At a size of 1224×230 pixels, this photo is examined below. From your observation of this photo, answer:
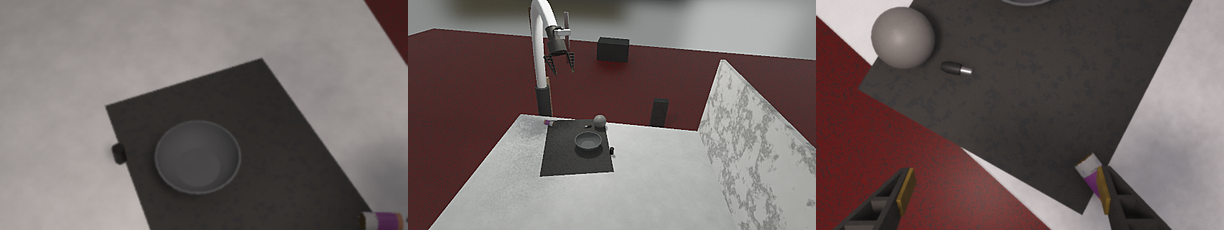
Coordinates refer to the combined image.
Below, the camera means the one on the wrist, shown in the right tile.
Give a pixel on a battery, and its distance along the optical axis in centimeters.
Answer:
(1090, 171), 41.6 centimeters

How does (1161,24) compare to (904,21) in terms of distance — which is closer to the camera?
(904,21)

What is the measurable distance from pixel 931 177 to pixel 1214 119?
2.885ft

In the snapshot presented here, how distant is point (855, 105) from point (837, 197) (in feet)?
0.913

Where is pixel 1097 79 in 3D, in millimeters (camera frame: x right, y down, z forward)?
(92, -42, 456)

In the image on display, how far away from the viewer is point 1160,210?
1.439ft

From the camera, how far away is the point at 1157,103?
1.493 feet

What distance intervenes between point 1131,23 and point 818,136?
1.035 meters

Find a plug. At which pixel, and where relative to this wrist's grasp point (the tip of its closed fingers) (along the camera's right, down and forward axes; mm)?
(955, 68), offset (-67, -80, 264)

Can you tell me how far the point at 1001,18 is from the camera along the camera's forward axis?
46.3cm

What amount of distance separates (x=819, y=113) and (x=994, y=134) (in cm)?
93.2

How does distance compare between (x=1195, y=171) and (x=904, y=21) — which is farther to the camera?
(x=1195, y=171)

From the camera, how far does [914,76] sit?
450mm

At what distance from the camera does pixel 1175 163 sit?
1.464 feet

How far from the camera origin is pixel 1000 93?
0.451 metres

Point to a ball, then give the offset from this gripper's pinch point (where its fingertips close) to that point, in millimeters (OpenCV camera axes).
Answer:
(902,37), offset (-112, -105, 215)

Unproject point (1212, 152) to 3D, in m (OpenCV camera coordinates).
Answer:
(0.224, 0.044, 0.449)

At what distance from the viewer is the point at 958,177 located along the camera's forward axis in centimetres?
116.0

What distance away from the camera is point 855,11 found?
0.459m
